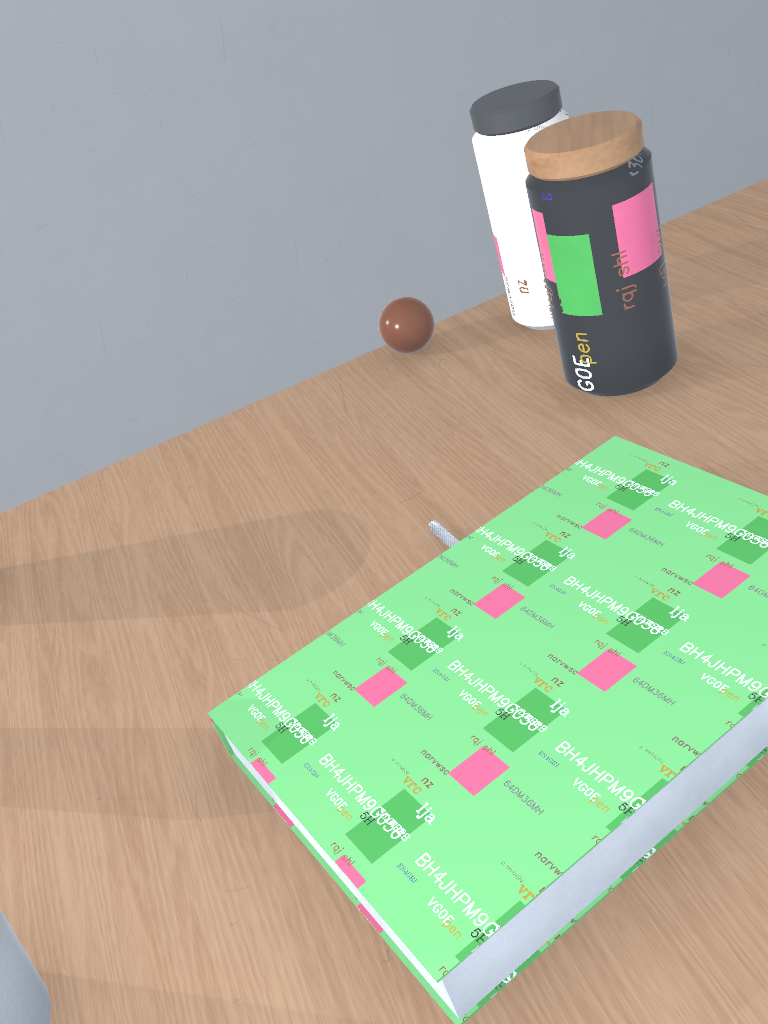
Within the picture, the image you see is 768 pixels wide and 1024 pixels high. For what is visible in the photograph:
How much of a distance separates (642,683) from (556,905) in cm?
9.1

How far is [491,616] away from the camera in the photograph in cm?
44.4

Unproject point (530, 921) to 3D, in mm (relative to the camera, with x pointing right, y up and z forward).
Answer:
(48, -134, 337)

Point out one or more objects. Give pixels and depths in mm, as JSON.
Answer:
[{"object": "book", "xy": [524, 714], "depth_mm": 394}]

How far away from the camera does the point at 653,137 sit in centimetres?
107.0

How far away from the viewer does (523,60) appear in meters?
0.98

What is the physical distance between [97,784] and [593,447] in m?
0.31

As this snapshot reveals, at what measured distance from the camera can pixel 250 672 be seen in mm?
503

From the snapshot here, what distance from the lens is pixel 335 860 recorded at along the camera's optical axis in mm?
364

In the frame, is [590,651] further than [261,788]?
No

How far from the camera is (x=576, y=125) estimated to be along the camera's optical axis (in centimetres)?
56.3

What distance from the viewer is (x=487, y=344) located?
2.343 ft

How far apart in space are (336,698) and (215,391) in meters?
0.65

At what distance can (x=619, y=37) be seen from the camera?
1.01 meters

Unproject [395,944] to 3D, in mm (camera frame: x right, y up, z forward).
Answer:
(4, -152, 362)

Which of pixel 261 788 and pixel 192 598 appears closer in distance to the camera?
pixel 261 788

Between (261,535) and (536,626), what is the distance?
218mm

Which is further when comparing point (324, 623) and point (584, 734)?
point (324, 623)
